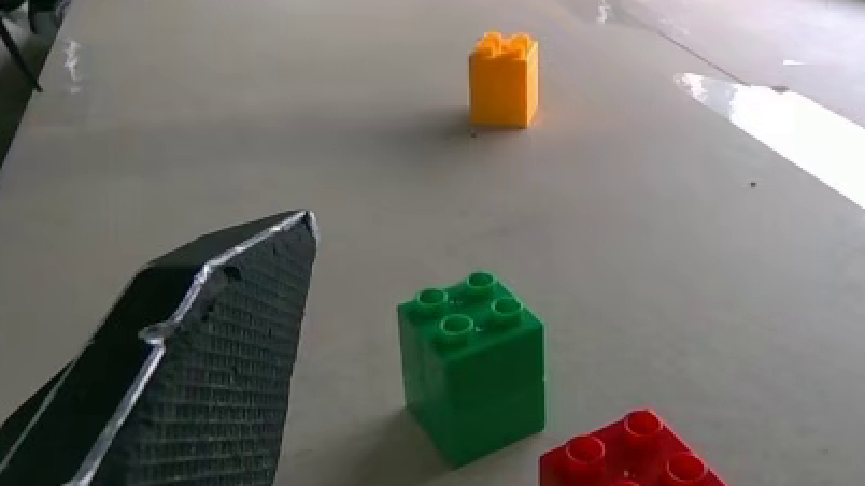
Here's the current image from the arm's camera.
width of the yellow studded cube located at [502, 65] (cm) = 3.3
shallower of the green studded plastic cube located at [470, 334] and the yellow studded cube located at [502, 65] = green studded plastic cube
